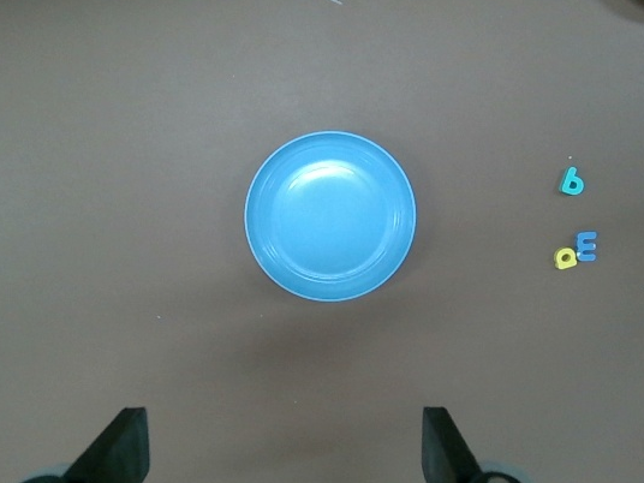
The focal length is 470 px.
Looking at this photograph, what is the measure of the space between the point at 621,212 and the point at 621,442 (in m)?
0.311

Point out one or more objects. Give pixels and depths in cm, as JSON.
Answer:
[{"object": "blue plate", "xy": [331, 216], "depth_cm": 55.6}]

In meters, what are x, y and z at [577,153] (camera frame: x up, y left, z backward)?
(0.107, -0.309, -0.565)

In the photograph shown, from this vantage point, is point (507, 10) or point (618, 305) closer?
point (507, 10)

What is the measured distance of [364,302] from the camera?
0.579 metres

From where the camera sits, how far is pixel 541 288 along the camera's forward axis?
1.925ft

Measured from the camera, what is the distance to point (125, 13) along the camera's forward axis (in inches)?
20.39

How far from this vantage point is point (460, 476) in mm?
114

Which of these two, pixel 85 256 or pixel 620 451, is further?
pixel 620 451

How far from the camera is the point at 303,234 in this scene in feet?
1.828

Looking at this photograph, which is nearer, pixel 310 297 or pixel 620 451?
pixel 310 297

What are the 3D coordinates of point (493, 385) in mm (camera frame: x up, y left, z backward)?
(-186, -221, -602)

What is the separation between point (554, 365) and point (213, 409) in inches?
17.43

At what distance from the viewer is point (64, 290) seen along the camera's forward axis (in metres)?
0.559

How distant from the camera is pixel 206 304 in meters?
0.569

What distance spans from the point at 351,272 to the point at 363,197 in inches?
3.56

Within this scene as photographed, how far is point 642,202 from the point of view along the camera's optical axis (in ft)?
1.895

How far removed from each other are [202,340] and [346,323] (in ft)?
0.592
